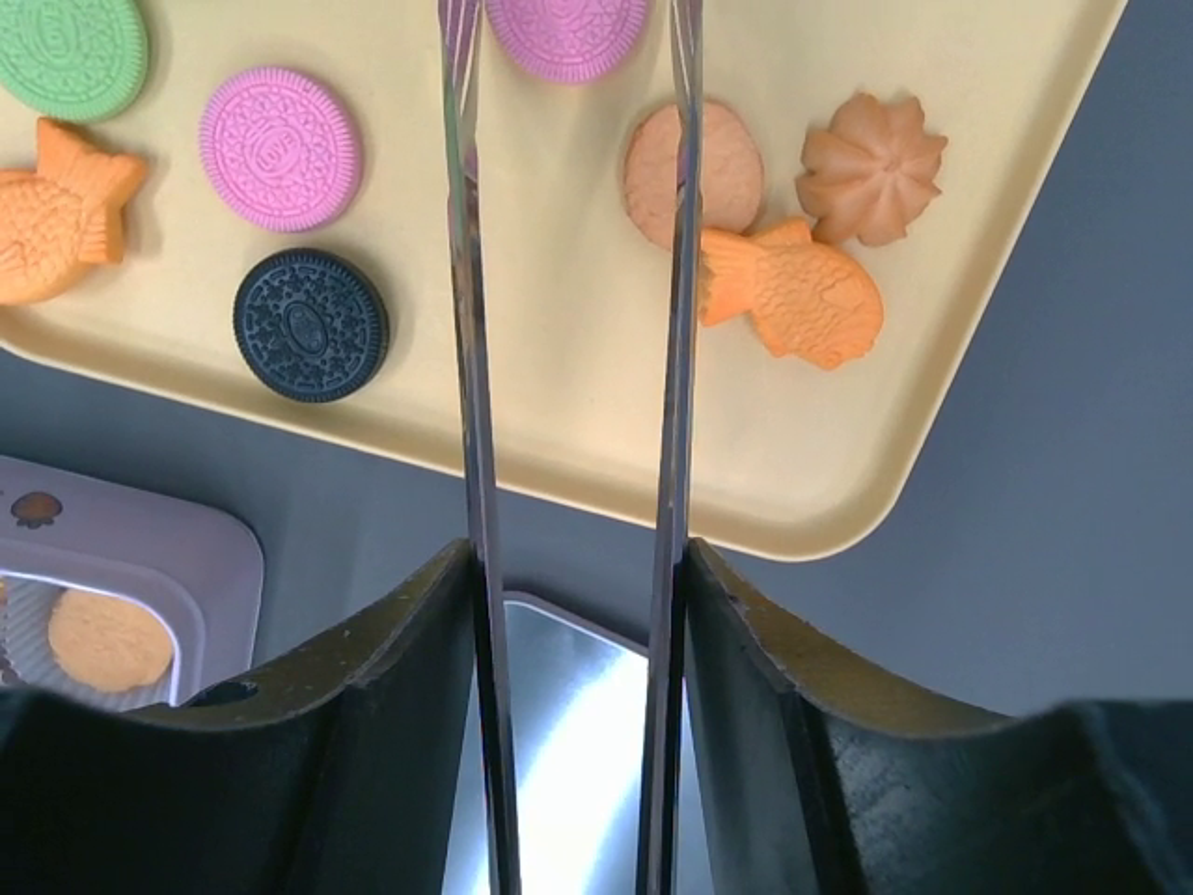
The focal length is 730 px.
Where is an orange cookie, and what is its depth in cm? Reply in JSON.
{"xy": [60, 209], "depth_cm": 20.3}
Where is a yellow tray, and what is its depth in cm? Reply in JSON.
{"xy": [806, 452], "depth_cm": 24.8}
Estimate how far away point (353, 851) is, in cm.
6.8
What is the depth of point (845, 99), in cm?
21.3
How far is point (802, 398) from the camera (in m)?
0.242
